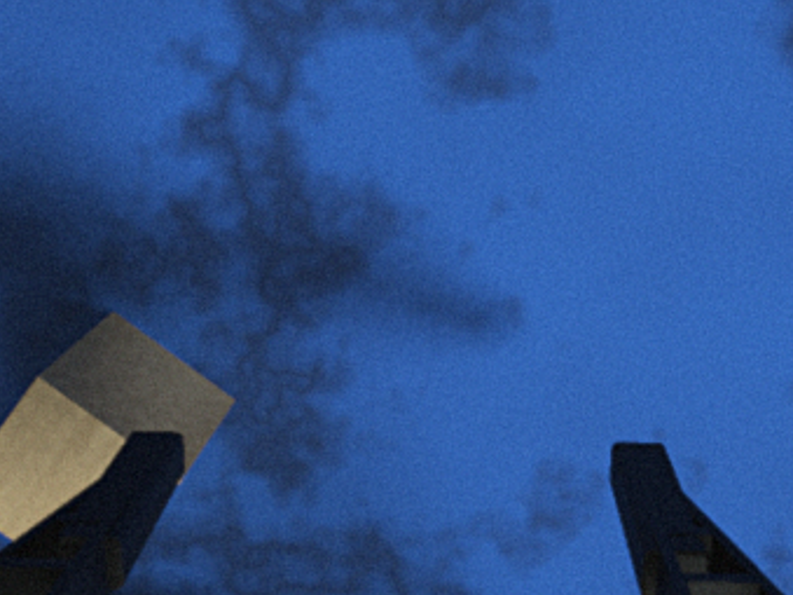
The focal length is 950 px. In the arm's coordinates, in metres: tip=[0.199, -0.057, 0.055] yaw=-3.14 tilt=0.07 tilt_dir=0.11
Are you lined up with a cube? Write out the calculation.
Cube: pixel (87, 425)
Spot straight below the gripper: (430, 336)
Offset right in the image ≈ -0.065 m
Offset up in the image ≈ -0.008 m
Image right, in the arm's axes = (cos(yaw), sin(yaw)) = (cos(-3.14), sin(-3.14)) = (-1.000, -0.002)
Image up, in the arm's axes = (-sin(yaw), cos(yaw)) = (0.002, -1.000)
Move = offset right · image right + offset up · image up = -0.065 · (-1.000, -0.002) + (-0.008) · (0.002, -1.000) = (0.065, 0.008) m
New position = tip + move = (0.199, -0.057) + (0.065, 0.008) = (0.264, -0.049) m
Distance to move = √(0.065² + 0.008²) = 0.065 m
Lined up (within 0.02 m)? 0.065 ≥ 0.02, so no
